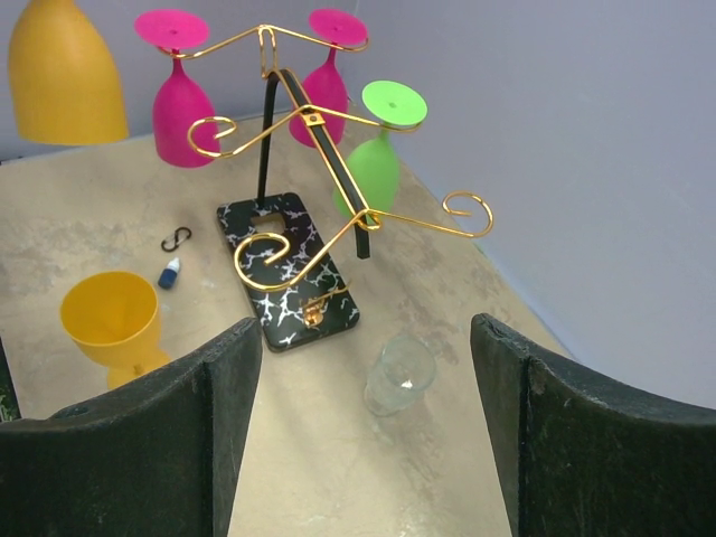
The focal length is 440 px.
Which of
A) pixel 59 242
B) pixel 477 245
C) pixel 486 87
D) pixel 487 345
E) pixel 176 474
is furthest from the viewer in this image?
pixel 477 245

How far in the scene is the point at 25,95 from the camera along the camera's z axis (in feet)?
1.11

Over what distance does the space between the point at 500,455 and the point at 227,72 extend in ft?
2.85

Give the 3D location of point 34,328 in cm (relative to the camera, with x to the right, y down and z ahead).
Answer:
(-41.7, 6.8, 54.5)

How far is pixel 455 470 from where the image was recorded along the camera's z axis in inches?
22.42

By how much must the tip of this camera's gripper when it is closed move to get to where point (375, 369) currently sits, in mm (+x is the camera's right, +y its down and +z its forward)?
(14, 108, 420)

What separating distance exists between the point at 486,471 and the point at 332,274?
0.35 m

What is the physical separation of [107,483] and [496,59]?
748 millimetres

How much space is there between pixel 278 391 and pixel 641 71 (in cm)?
60.2

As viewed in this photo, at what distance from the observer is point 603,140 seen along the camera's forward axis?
1.920 feet

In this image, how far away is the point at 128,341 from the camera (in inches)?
15.83

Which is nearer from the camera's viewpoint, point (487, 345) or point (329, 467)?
point (487, 345)

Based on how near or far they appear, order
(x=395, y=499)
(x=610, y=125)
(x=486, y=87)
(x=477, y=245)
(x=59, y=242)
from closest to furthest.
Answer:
(x=395, y=499), (x=610, y=125), (x=59, y=242), (x=486, y=87), (x=477, y=245)

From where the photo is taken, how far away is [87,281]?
42.5cm

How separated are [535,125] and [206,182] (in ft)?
1.76

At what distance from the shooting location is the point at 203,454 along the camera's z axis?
0.319 ft

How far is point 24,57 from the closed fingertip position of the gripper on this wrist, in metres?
0.36

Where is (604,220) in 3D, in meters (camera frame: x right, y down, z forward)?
(0.341, -0.076, 0.622)

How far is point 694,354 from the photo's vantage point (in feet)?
1.91

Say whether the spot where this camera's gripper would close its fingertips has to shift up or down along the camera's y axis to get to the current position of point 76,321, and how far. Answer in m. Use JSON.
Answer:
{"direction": "down", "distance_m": 0.030}

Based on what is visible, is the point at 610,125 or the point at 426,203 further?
the point at 426,203

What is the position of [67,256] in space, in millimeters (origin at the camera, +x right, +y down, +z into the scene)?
(-418, -25, 609)

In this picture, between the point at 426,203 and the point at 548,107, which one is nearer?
the point at 548,107

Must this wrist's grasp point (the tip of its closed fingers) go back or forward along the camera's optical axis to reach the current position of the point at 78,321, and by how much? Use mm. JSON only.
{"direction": "forward", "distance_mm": 278}

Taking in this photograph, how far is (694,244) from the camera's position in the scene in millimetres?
540

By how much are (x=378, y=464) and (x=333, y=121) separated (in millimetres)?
471

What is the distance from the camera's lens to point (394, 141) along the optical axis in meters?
0.92
